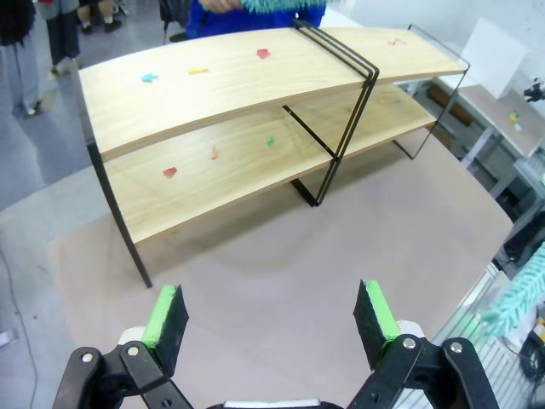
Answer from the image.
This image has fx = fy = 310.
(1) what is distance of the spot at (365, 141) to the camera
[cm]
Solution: 63.7 centimeters
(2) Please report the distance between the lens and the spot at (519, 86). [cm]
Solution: 202.8 centimeters
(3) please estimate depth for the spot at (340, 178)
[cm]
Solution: 78.5 centimeters
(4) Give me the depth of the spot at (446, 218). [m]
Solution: 0.771 meters
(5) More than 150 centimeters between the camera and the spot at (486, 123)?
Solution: yes
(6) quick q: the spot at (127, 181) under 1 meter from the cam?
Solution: yes
